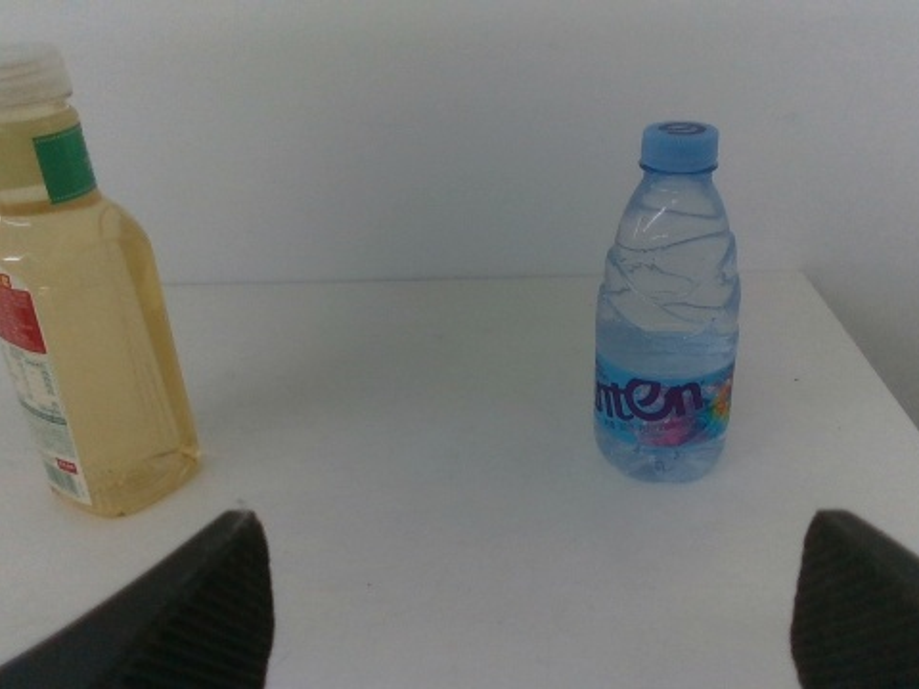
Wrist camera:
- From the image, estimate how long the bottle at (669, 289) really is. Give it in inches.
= 6.5
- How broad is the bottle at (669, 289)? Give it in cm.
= 5.9
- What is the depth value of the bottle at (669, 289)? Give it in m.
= 0.366
